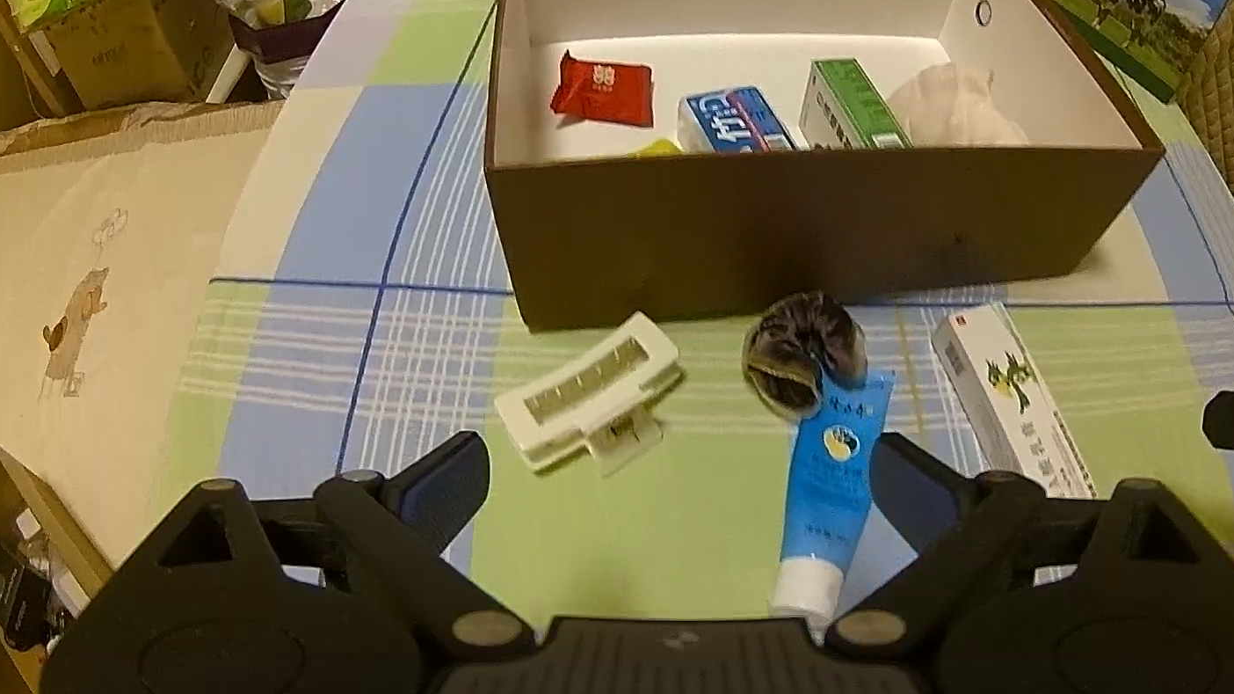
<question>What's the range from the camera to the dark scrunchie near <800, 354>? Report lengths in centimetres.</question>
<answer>Somewhere near 29.5 cm.</answer>
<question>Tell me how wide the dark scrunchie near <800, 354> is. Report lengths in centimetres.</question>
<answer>It measures about 5.9 cm.</answer>
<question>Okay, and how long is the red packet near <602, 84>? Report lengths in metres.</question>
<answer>Around 0.061 m, longest side.</answer>
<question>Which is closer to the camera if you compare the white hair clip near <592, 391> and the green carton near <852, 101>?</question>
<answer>That would be the white hair clip.</answer>
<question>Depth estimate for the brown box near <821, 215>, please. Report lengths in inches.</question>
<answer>Roughly 11.2 in.</answer>
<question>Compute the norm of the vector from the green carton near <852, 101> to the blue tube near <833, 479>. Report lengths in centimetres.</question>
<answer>I get 21.3 cm.</answer>
